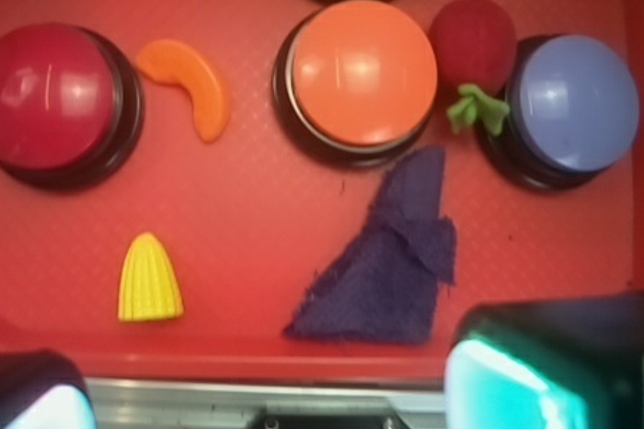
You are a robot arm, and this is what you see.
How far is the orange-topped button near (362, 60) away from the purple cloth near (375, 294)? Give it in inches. 4.6 in
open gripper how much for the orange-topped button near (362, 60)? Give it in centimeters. 7.1 cm
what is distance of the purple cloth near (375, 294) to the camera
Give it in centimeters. 24.2 cm
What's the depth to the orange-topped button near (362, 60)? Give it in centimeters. 22.6 cm
